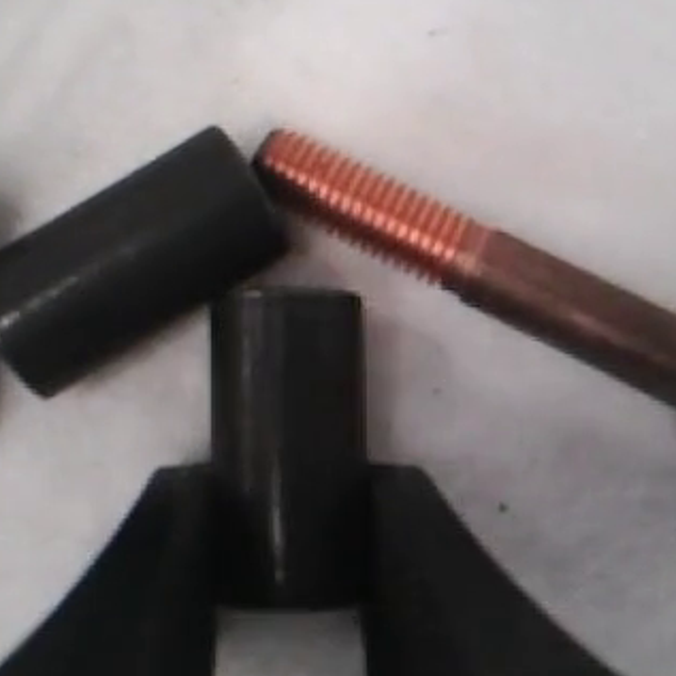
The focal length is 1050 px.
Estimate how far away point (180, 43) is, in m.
0.125
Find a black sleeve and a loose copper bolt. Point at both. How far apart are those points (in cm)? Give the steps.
Black sleeve: at (286, 374), depth: about 10.8 cm
Loose copper bolt: at (572, 320), depth: about 11.0 cm
Offset across the image: about 3.0 cm
Depth offset = 11.0 - 10.8 = 0.2 cm
Distance = sqrt(offset across the image^2 + depth offset^2) = sqrt(3.0^2 + 0.2^2) = 3.0 cm
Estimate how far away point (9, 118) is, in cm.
12.4
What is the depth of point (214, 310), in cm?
11.3
